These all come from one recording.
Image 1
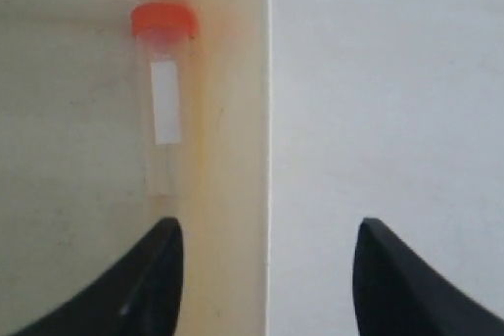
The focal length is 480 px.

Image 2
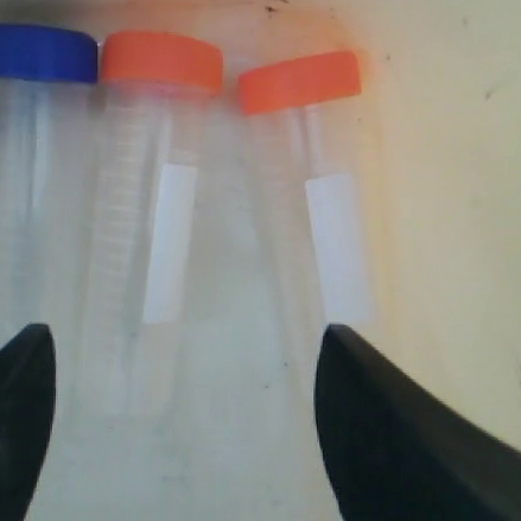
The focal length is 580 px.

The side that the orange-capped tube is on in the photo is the left.
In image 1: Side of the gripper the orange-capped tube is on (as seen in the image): left
